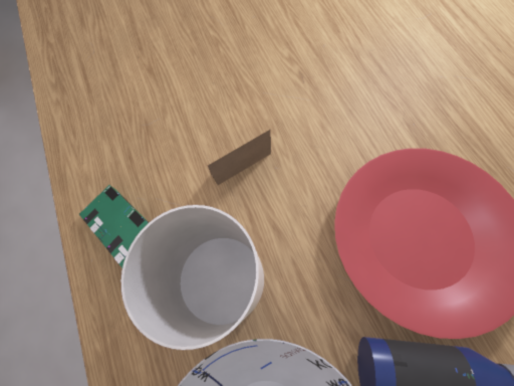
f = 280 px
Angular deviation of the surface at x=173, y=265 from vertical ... 0°
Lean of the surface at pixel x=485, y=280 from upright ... 63°
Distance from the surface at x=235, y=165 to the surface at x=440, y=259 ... 23.0 cm
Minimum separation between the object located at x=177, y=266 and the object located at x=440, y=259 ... 7.5 cm
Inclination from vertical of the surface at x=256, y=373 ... 42°
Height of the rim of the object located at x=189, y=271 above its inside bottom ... 11.8 cm
